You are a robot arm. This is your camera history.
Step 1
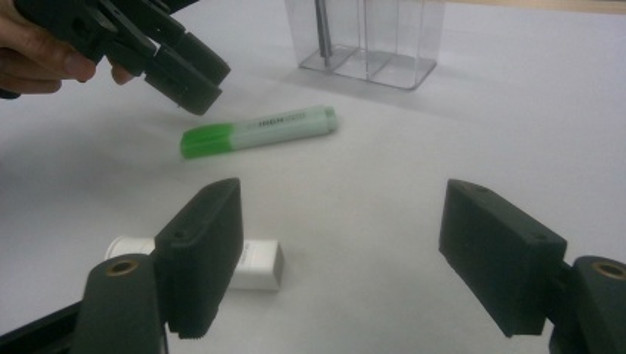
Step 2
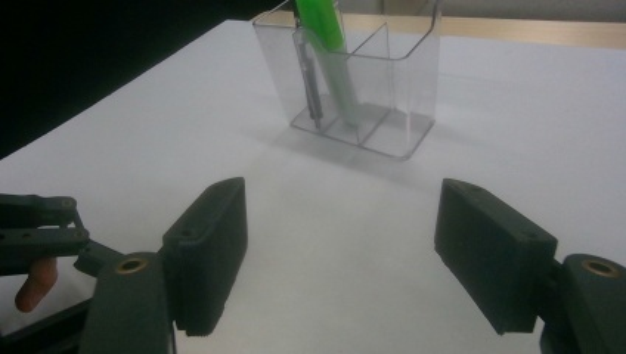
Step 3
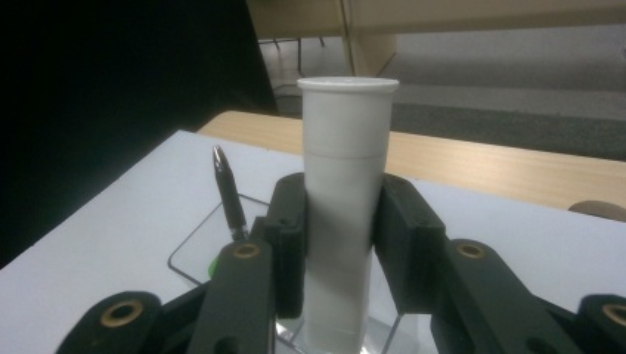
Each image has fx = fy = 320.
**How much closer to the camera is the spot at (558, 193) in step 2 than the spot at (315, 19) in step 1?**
0.076 m

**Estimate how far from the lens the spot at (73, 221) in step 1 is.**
0.220 m

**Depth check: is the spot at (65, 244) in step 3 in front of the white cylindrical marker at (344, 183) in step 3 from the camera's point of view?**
No

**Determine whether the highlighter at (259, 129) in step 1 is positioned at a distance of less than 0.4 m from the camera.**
Yes

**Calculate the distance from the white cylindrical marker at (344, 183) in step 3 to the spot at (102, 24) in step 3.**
0.923 m

